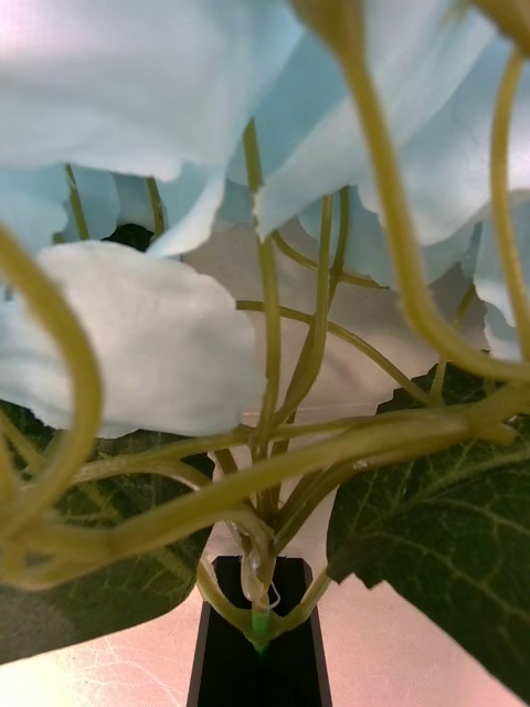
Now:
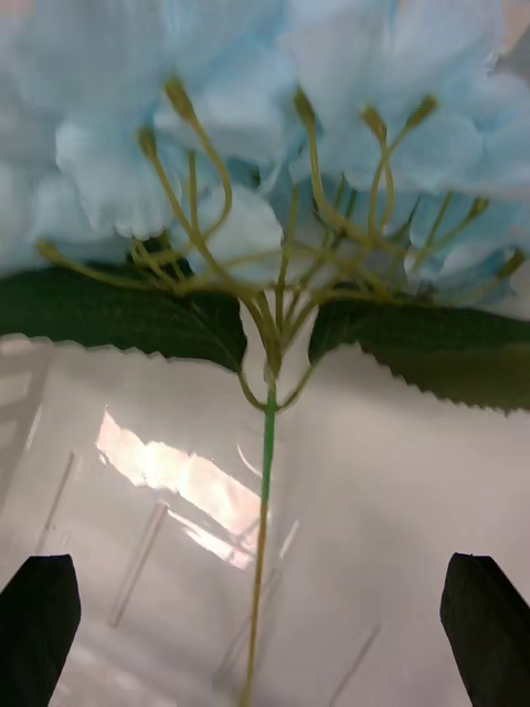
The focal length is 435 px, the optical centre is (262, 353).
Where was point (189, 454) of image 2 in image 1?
out of view
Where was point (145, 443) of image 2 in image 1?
out of view
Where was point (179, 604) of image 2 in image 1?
out of view
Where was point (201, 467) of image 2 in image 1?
out of view
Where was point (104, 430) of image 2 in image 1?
out of view
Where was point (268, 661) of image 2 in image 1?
out of view
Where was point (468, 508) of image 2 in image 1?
out of view
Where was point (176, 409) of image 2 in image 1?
out of view
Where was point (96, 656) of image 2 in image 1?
out of view
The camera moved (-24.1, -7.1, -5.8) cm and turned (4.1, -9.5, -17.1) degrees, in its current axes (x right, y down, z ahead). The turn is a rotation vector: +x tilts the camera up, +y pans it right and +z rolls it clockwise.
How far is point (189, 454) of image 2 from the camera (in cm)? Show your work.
In image 1: out of view, so can't triangulate
Estimated depth ≈ 19.9 cm
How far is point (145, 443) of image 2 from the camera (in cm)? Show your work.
In image 1: out of view, so can't triangulate
Estimated depth ≈ 20.2 cm
